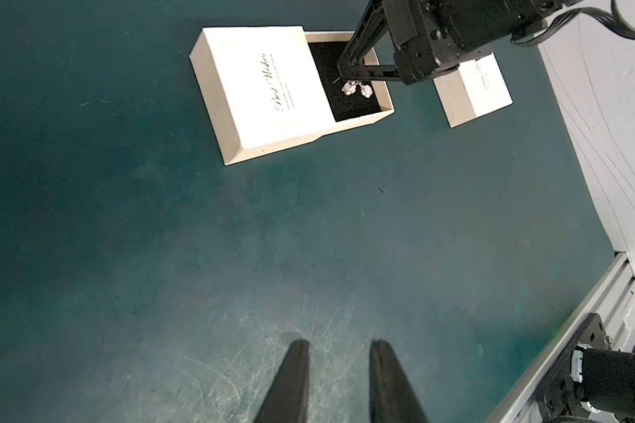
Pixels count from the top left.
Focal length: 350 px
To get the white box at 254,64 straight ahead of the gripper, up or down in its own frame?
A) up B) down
A
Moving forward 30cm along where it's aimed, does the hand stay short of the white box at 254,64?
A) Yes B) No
B
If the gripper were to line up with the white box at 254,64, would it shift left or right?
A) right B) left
B
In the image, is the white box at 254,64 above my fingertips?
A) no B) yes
B
